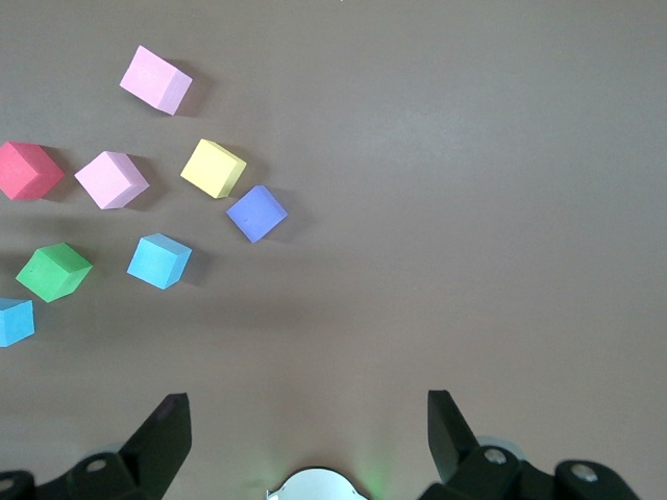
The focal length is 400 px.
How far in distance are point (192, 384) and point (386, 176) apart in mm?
483

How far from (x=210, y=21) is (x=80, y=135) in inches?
10.64

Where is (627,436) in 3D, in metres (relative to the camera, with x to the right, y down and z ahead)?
(0.504, 0.321, 0.690)

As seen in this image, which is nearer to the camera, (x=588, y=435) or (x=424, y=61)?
(x=424, y=61)

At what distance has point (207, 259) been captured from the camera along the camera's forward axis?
65.8cm

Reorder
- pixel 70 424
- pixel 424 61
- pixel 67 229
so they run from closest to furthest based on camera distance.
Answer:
pixel 424 61 < pixel 67 229 < pixel 70 424

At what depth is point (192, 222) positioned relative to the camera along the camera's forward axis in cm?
64.8

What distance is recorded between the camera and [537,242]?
2.095ft

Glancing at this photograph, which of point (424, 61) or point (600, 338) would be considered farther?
point (600, 338)

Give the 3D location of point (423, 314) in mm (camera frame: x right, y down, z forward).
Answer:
(144, 103, 664)

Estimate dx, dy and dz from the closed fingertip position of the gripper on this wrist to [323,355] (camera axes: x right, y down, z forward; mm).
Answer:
(-10, 116, 517)

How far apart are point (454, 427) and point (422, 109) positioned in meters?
0.565

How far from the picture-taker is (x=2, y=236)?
2.162 feet

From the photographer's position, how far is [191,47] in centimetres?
60.3

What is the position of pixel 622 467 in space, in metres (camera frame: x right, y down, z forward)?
(0.502, 0.378, 0.700)

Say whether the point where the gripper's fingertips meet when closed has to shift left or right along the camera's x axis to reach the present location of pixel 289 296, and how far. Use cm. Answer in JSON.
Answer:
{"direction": "left", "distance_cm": 6.6}

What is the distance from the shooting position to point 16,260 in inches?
26.20

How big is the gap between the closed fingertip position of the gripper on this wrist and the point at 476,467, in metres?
0.078

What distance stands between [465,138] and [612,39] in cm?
25.0

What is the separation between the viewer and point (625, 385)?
2.214ft

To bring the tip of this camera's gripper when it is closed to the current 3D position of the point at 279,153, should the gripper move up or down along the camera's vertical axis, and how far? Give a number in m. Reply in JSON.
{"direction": "up", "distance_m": 0.212}

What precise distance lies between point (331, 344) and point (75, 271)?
0.421 meters

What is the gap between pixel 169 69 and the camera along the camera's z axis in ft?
1.812

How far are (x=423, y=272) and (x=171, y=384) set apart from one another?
1.554 ft

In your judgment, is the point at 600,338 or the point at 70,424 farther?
the point at 70,424

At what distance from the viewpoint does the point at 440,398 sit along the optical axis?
0.484 ft

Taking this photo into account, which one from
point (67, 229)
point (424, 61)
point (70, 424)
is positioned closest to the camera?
point (424, 61)
